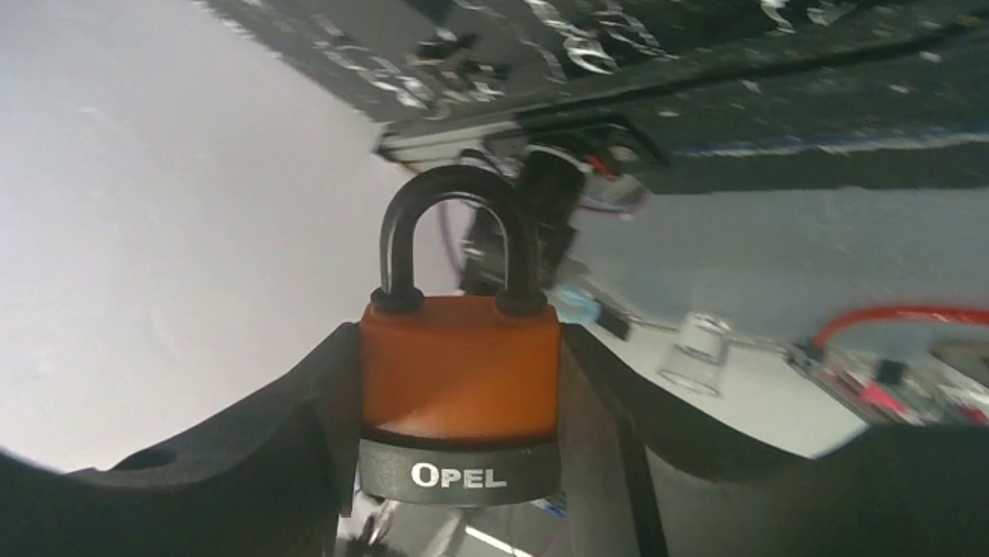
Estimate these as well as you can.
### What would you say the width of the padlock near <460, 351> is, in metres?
0.040 m

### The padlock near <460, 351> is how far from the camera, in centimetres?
13.3 cm

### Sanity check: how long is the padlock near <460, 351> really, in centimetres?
7.0 cm

